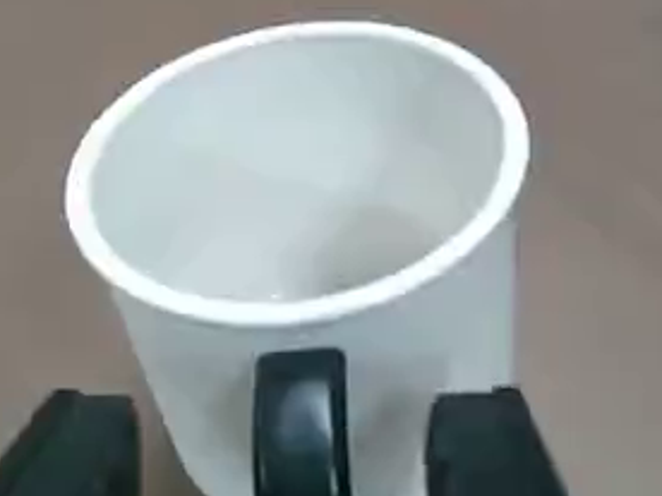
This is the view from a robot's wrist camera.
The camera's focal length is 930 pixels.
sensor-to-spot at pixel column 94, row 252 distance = 17.1 centimeters
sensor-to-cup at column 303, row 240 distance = 25.4 centimeters
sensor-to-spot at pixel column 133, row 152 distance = 20.7 centimeters
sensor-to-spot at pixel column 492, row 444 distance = 12.9 centimeters
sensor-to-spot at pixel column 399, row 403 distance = 17.6 centimeters
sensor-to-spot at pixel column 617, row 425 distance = 23.2 centimeters
